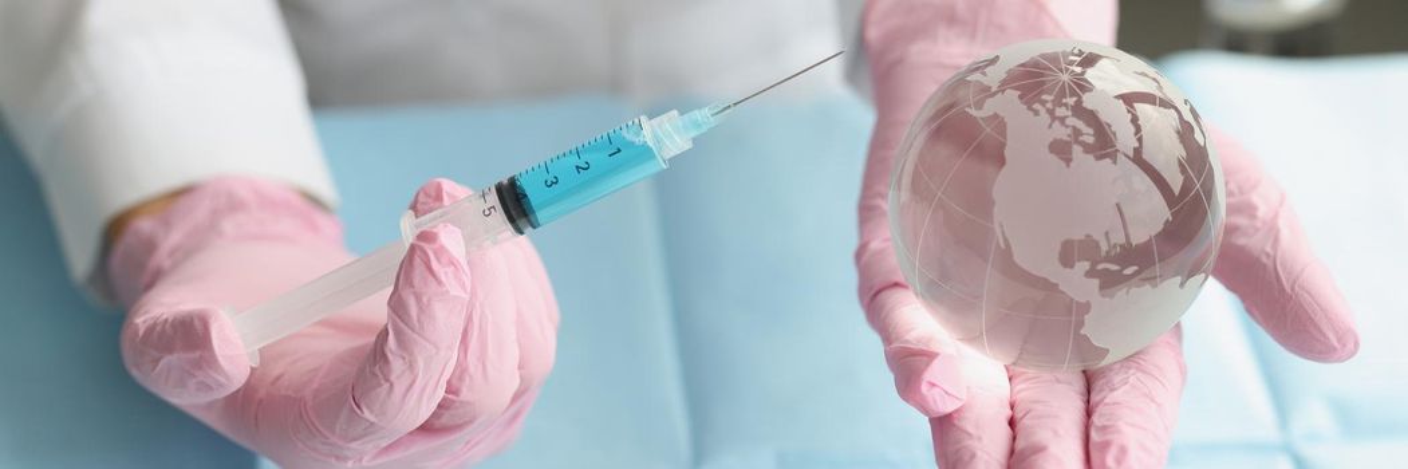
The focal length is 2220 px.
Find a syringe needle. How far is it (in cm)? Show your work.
Pixel: (776, 83)
Edge pixels: (710, 114), (846, 50)
Size in pixels = √((846 - 710)² + (114 - 50)²) = 150 px
Physical size ≈ 3.6 cm
Distance = focal length · physical size / size in pixels = 2220 · 3.6 / 150 = 53.3 cm
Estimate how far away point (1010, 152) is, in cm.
50.6
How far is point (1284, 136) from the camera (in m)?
0.74
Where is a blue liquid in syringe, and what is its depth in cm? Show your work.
Pixel: (586, 173)
Edge pixels: (509, 212), (650, 145)
Size in pixels = √((650 - 509)² + (212 - 145)²) = 156 px
Physical size ≈ 3.8 cm
Distance = focal length · physical size / size in pixels = 2220 · 3.8 / 156 = 54.1 cm
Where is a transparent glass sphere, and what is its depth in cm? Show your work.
Pixel: (1056, 205)
Edge pixels: (892, 231), (1219, 177)
Size in pixels = √((1219 - 892)² + (231 - 177)²) = 331 px
Physical size ≈ 7.6 cm
Distance = focal length · physical size / size in pixels = 2220 · 7.6 / 331 = 51.0 cm
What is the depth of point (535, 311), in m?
0.58
